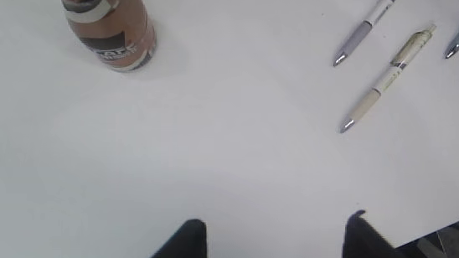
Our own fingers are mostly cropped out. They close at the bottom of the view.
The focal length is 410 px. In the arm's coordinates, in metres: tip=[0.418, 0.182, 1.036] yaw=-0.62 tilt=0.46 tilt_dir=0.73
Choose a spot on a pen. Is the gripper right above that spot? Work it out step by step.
Pen: at (420, 39)
Where the gripper would land: (239, 196)
Error right in the image ~ 0.178 m
Error up in the image ~ 0.158 m
Image right, in the arm's axes = (cos(yaw), sin(yaw)) = (cos(-0.62), sin(-0.62)) = (0.814, -0.581)
Image up, in the arm's axes = (-sin(yaw), cos(yaw)) = (0.581, 0.814)
Move = error right * image right + error up * image up = 0.178 * (0.814, -0.581) + 0.158 * (0.581, 0.814) = (0.237, 0.025) m
Goal = tip + move = (0.418, 0.182) + (0.237, 0.025) = (0.655, 0.207) m
Distance to move = sqrt(0.237**2 + 0.025**2) = 0.238 m
Lined up (within 0.02 m)? 0.238 >= 0.02, so no
